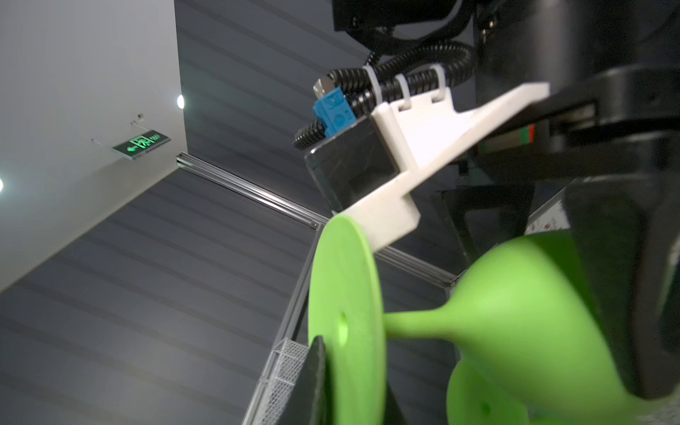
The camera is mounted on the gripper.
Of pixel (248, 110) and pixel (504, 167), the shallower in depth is pixel (504, 167).
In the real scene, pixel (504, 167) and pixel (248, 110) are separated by 64.8 centimeters, point to point.
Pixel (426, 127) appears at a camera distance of 10.5 centimeters.
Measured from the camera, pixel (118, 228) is 55.2 centimeters away.
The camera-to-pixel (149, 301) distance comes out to 48.1 centimeters.
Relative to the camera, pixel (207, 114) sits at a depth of 65.4 centimeters.
